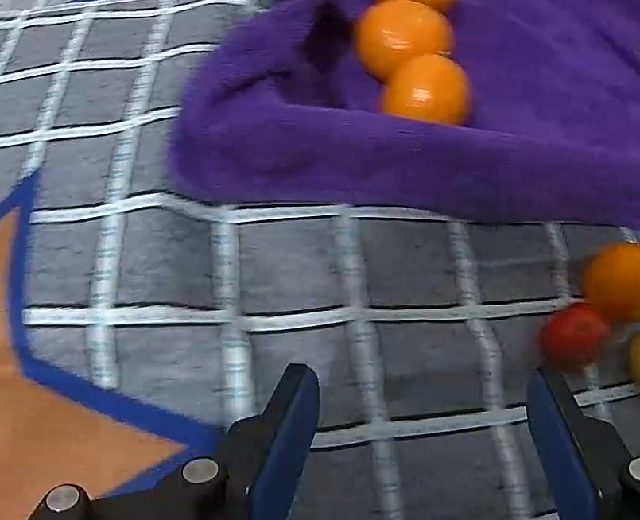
Question: What's the distance from my viewpoint to the surface at [352, 483]? [meters]
Answer: ~0.129 m

Question: Next, the distance between the surface at [448, 501] and the surface at [352, 483]. [meters]
Answer: ~0.029 m

Question: Along the viewing direction, how far away is the surface at [338, 330]? [meters]
Answer: ~0.152 m

Question: Check whether the distance from the camera to the surface at [558, 75] is below 0.3 m.
Answer: yes

